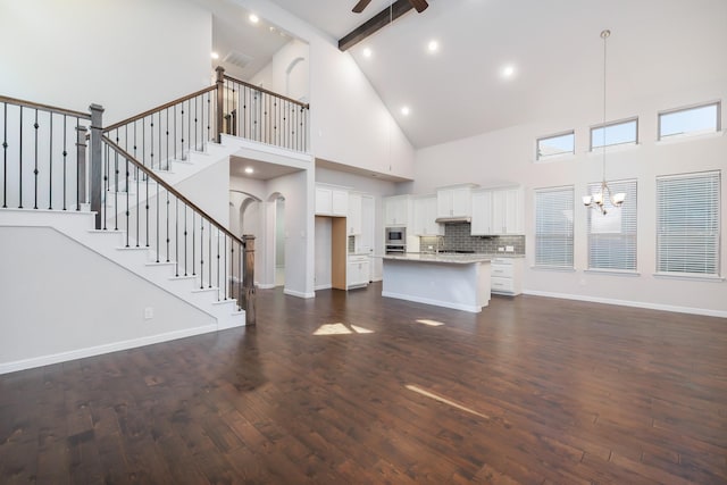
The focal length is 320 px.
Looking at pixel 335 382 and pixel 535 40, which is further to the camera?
pixel 535 40

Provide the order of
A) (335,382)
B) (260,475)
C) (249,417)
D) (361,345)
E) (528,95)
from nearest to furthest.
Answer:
(260,475) → (249,417) → (335,382) → (361,345) → (528,95)

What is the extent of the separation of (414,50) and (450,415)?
7.24 m

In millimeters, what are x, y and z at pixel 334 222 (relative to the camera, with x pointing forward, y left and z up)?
(8406, 772, 545)

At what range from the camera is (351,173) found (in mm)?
8750

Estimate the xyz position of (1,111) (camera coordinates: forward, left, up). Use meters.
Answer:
(4.48, 5.14, 1.86)

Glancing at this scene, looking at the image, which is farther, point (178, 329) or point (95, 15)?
point (95, 15)

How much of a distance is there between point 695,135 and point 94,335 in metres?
9.56

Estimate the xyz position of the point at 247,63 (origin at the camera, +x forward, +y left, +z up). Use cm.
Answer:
(847, 313, 482)

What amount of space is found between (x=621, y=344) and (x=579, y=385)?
1.69 meters

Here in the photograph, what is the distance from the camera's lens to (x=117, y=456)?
1.89 m

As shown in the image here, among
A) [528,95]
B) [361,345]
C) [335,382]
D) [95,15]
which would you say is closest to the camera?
[335,382]

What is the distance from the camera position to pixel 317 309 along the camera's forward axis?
5.77 metres

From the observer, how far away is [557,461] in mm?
1853

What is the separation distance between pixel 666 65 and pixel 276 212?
8737 millimetres

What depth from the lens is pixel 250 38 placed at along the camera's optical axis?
7395 millimetres

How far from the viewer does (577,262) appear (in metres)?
6.83

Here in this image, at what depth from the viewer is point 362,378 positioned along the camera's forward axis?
9.66ft

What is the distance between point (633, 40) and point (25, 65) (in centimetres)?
961

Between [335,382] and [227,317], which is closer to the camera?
[335,382]

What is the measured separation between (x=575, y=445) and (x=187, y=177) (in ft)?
18.1

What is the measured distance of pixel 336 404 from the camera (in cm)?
248

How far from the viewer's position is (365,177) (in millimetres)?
9250
